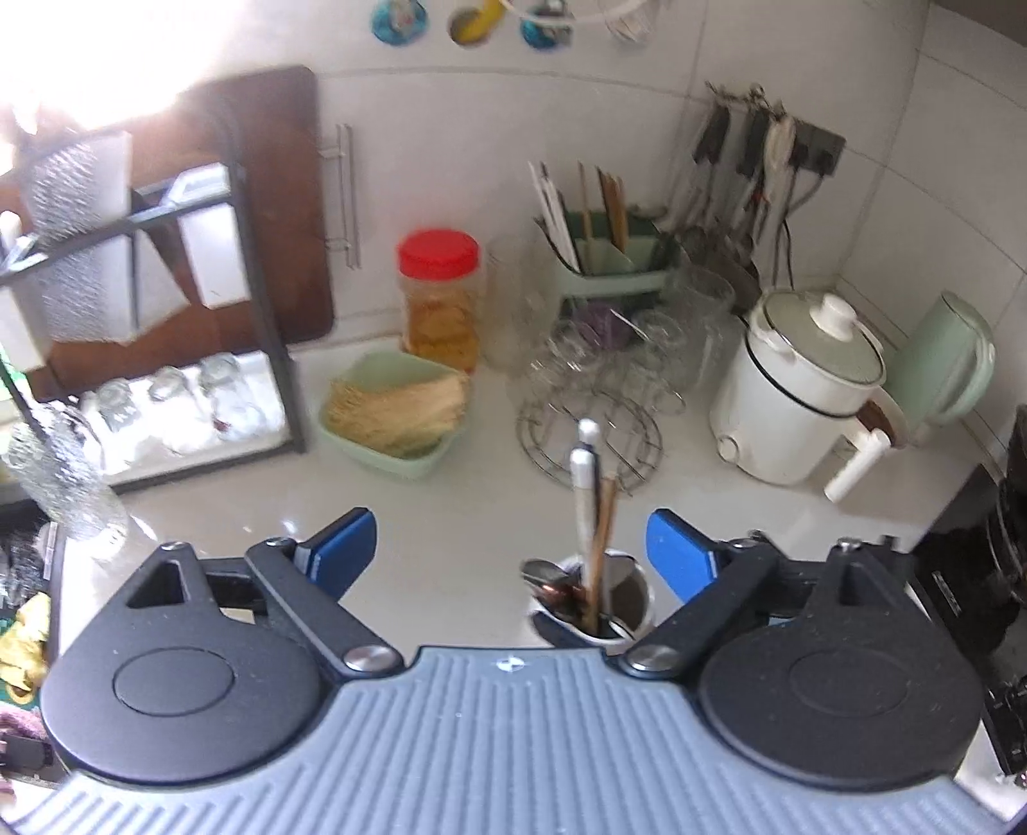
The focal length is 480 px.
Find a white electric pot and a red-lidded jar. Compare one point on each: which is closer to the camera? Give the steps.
White electric pot: at (803, 369), depth ≈ 41.8 cm
Red-lidded jar: at (436, 259), depth ≈ 48.4 cm
Comparison: 41.8 < 48.4
Closer: white electric pot
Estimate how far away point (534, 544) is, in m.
0.451
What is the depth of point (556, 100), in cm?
47.9
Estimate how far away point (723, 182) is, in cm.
56.6
